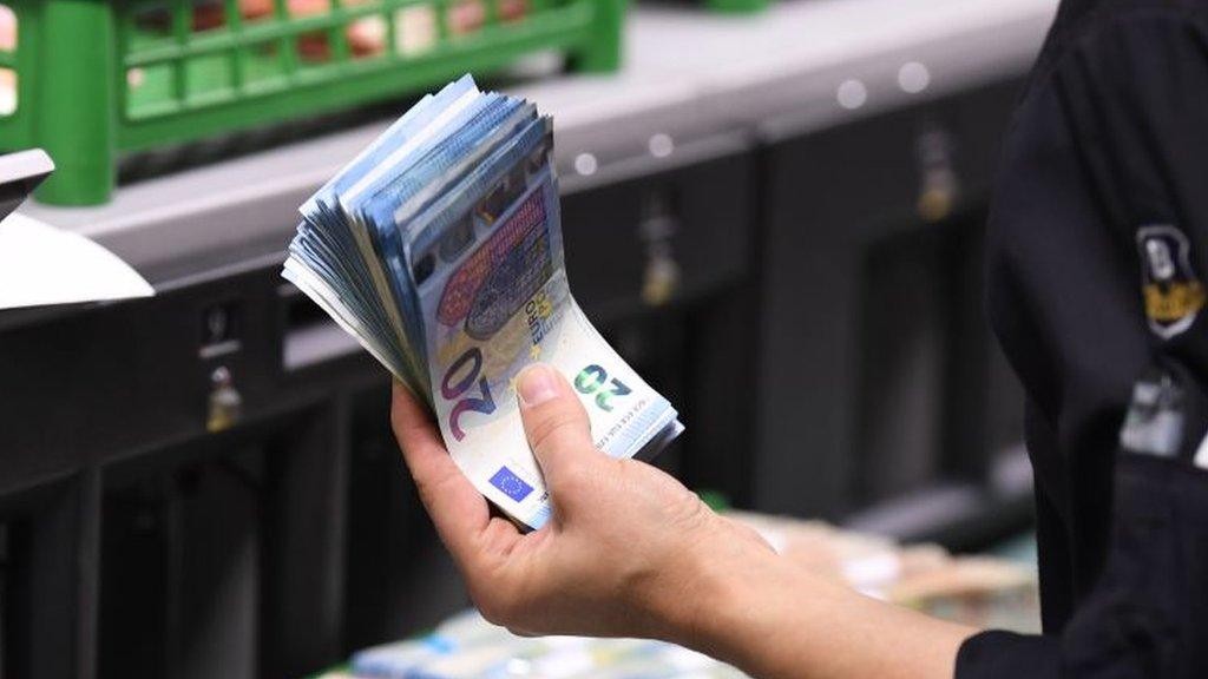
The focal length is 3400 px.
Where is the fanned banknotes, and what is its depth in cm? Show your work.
Position in the image: (467, 287)
Opposite edges: (385, 134), (547, 519)
Apparent size = √((547 − 385)² + (519 − 134)²) = 418 px
Actual size ≈ 13.0 cm
Distance from the camera = focal length × actual size / apparent size = 3400 × 13.0 / 418 = 105.7 cm
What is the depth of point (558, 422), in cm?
103.8
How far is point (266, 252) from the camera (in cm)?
126.8
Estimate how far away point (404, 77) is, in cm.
137.1
